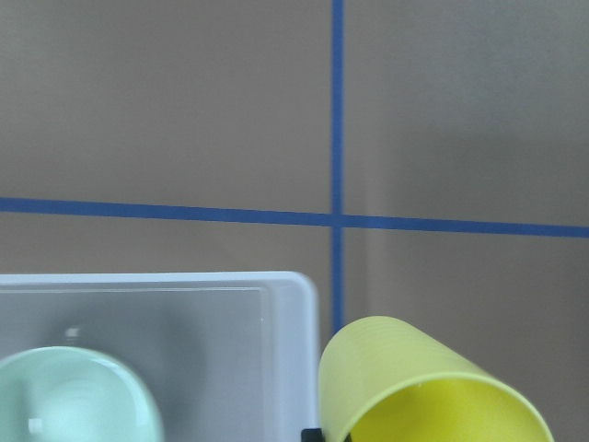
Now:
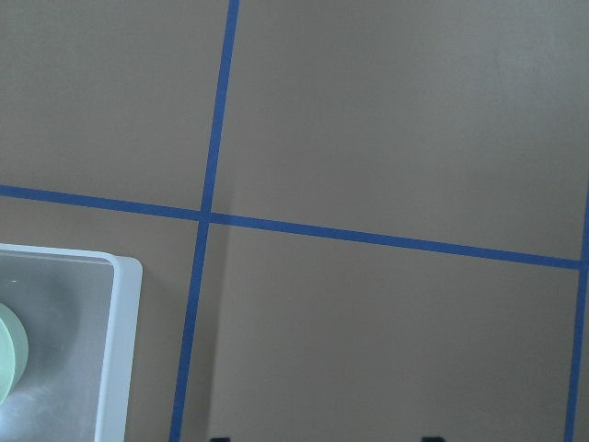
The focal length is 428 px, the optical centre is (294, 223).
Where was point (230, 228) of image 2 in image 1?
[366, 231]
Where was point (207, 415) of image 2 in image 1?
out of view
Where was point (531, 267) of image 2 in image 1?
out of view
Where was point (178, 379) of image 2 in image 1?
hidden
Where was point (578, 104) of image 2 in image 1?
out of view
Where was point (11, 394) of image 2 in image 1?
out of view
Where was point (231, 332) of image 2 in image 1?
hidden
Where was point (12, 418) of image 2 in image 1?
out of view
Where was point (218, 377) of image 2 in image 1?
hidden
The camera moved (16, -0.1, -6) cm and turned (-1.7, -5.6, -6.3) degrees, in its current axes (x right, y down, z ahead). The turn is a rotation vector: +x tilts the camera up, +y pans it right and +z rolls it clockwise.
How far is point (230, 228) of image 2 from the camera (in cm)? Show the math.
Same point in image 1: (366, 231)
Lens distortion: small
Without the rotation = (366, 231) rotated by (1.7, 5.6, 6.3) degrees = (409, 229)
Disparity in x = 409 - 230 = 179 px
Pixels from centre = 409 - 294 = 115 px
Depth = (focal length * move right - pixels from centre * move ahead) / disparity = (428 * 16 - 115 * (-6)) / 179 = (6848 - (-690)) / 179 = 7538 / 179 = 42.1 cm
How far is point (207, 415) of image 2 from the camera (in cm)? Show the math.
Same point in image 1: out of view, so can't triangulate
Depth by eye ≈ 40.9 cm
